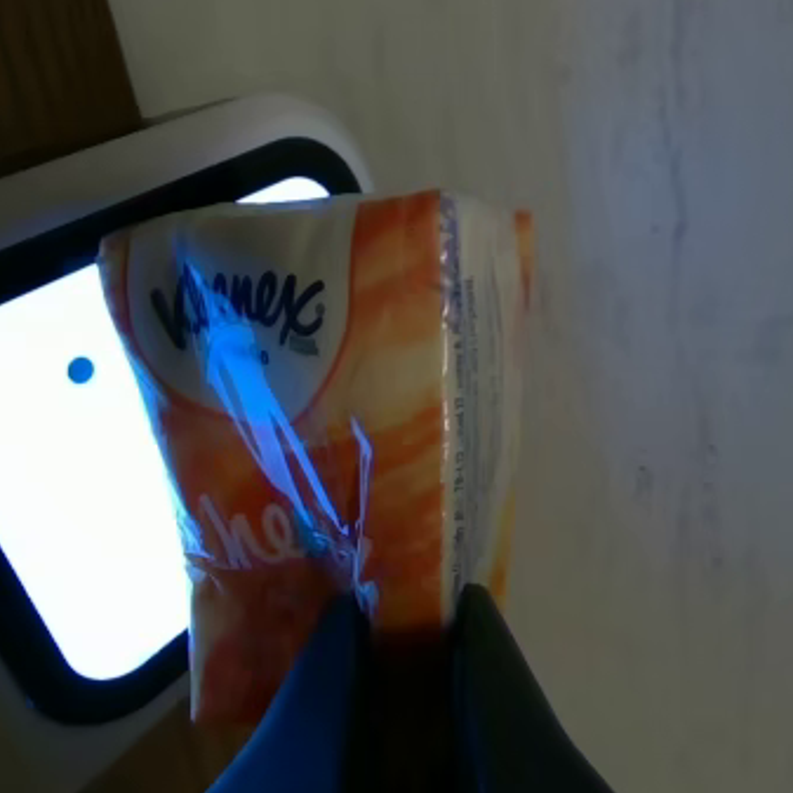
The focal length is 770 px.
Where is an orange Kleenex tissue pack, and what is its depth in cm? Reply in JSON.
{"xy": [321, 318], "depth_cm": 8.2}
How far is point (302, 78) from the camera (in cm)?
19.3
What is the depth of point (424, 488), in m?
0.08
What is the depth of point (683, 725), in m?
0.23
